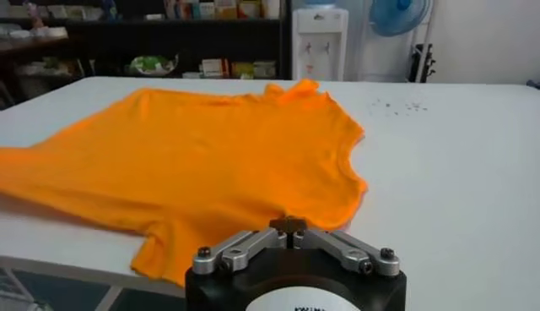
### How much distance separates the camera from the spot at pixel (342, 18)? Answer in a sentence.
In this image, the depth of the spot at pixel (342, 18) is roughly 146.4cm.

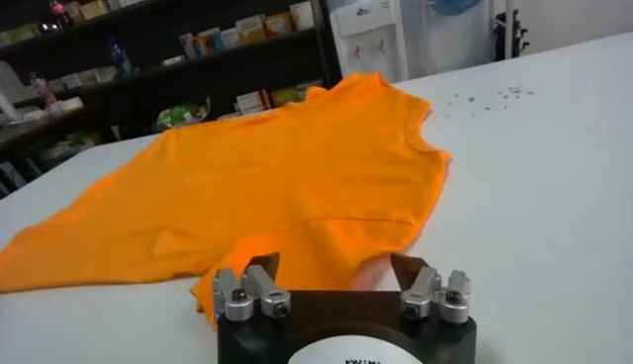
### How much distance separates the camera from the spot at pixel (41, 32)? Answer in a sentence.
In this image, the depth of the spot at pixel (41, 32) is roughly 185.6cm.

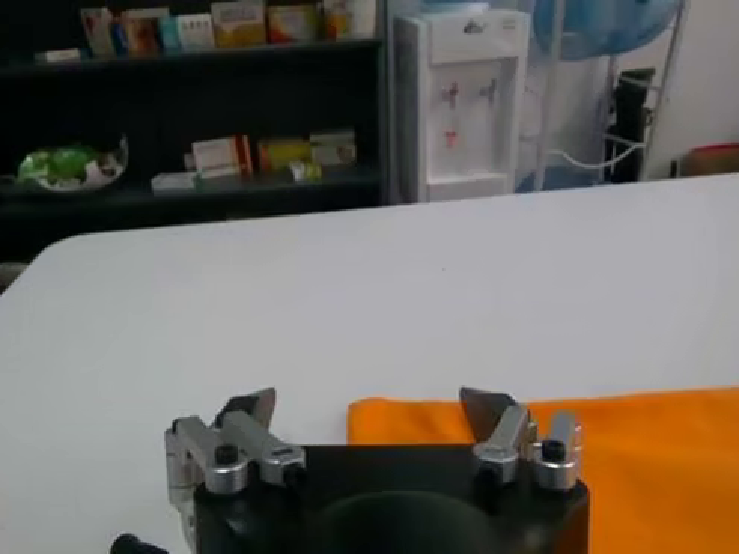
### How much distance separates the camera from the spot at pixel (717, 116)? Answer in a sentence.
In this image, the depth of the spot at pixel (717, 116) is roughly 189.8cm.

